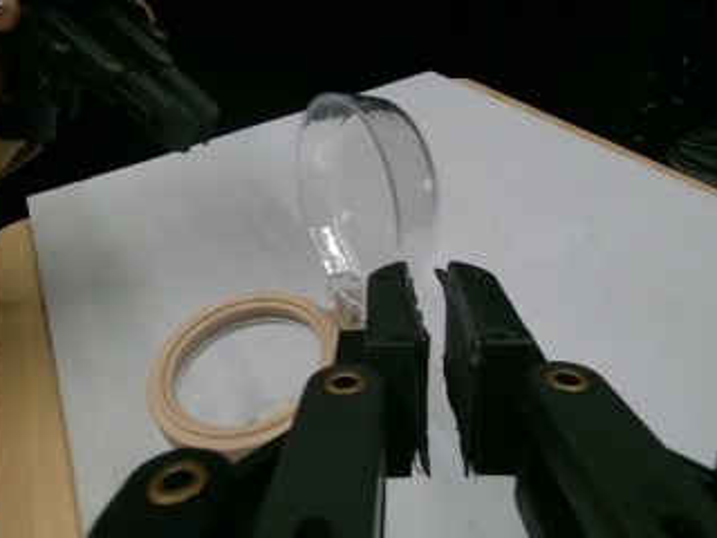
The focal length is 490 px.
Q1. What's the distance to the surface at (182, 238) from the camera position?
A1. around 42.3 cm

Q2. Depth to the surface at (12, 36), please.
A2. around 26.3 cm

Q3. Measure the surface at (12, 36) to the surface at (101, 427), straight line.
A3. around 21.7 cm

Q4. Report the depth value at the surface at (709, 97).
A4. around 164.0 cm

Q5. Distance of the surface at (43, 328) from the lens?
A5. around 36.6 cm

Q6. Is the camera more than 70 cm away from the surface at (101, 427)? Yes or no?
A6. no

